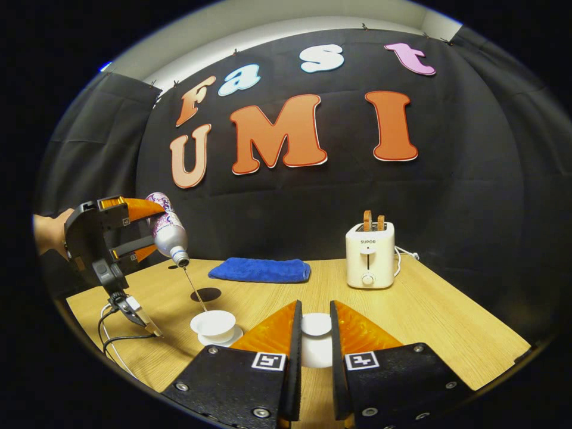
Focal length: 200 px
**Please tell me the depth of the table at [437, 322] as seen from the camera. Give it in centimeters.**
19.9 cm

**Which of the lid at [316, 324] and the teacup at [213, 324] is the camera farther from?**
the teacup

**What's the range from the camera to the surface at [244, 106], in centimeters?**
68.4 cm

**whether the surface at [427, 109] is farther from the viewer than the surface at [463, 301]
Return a boolean.**
true

**From where the camera sits, does the surface at [210, 218] lie nearer than the surface at [311, 254]? Return a boolean.**
false

